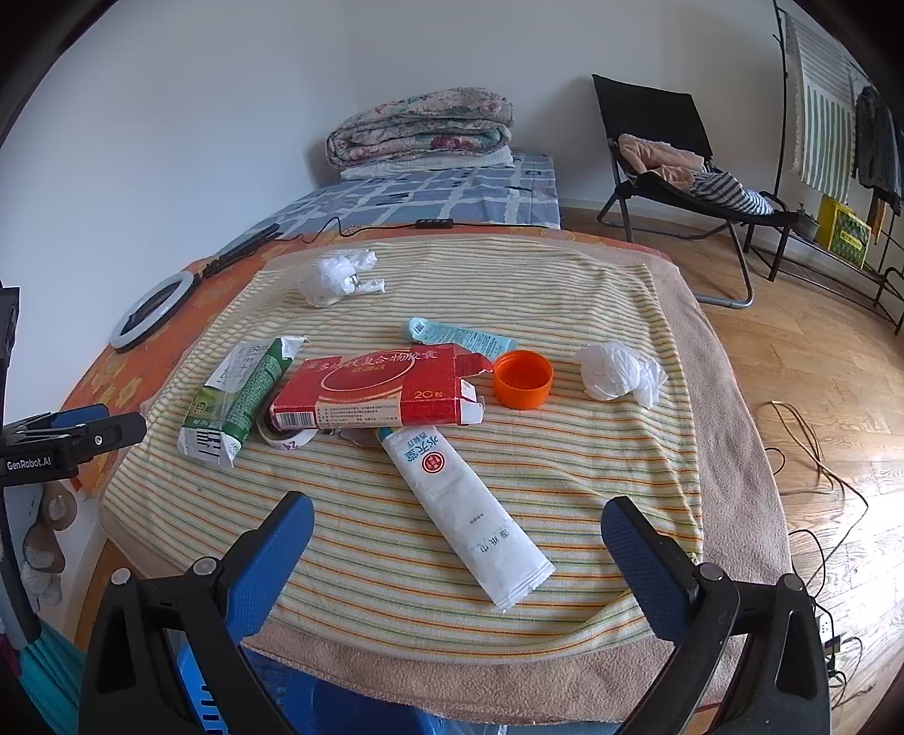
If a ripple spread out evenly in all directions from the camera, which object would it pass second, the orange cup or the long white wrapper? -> The orange cup.
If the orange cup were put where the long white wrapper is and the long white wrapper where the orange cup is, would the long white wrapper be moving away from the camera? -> Yes.
